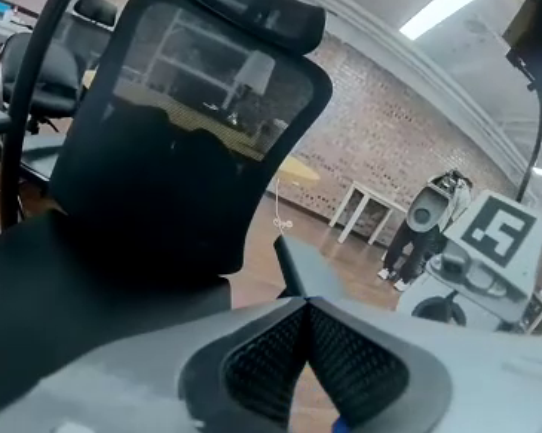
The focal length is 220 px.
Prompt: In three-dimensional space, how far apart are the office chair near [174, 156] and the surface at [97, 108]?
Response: 20.2 centimeters.

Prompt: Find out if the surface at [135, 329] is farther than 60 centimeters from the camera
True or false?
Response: False.

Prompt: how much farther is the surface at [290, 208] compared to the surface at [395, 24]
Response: 159.4 centimeters.

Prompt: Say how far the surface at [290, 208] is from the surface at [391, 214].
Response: 153.9 centimeters.

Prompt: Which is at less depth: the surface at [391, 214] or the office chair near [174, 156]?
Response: The office chair near [174, 156].

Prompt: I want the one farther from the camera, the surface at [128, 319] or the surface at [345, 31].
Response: The surface at [345, 31].

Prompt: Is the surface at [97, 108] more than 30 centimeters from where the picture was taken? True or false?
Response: True.

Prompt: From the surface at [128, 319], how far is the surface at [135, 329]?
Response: 2.4 centimeters.

